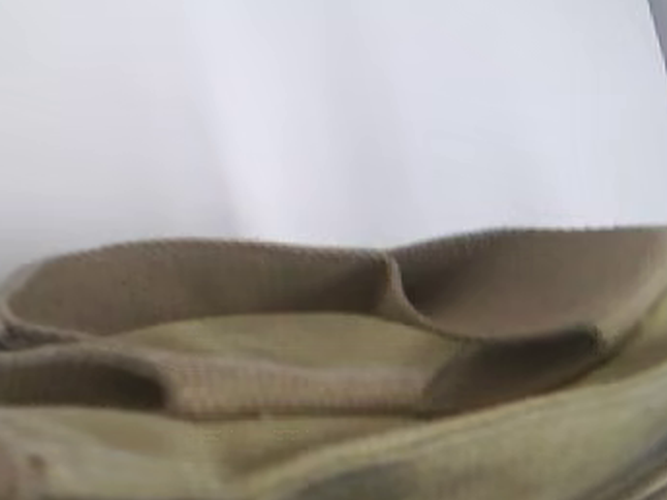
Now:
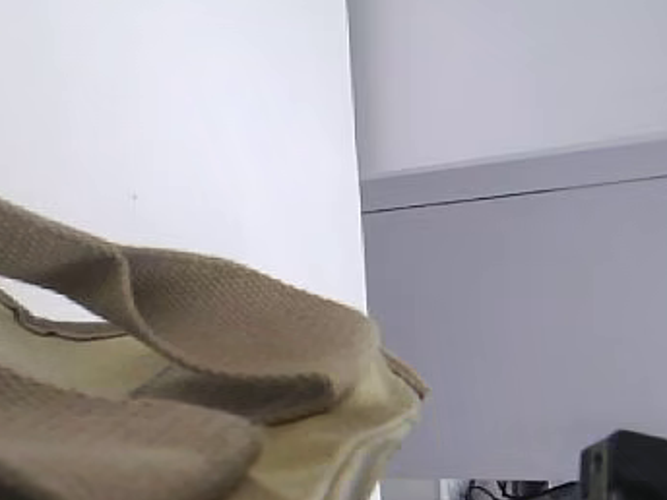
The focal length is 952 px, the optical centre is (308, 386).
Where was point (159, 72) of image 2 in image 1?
[441, 49]
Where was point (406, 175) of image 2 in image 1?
out of view
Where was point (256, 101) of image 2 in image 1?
[545, 50]
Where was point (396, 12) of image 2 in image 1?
out of view
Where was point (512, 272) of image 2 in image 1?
out of view
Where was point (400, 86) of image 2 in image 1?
out of view
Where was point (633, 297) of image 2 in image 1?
out of view
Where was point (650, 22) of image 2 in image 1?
out of view
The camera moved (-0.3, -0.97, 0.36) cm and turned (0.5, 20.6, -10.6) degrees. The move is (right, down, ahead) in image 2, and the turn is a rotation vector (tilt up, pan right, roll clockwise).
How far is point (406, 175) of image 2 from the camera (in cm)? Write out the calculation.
Same point in image 1: out of view, so can't triangulate
Estimated depth ≈ 72.1 cm
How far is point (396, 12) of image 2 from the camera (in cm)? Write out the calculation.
Same point in image 1: out of view, so can't triangulate
Estimated depth ≈ 70.3 cm
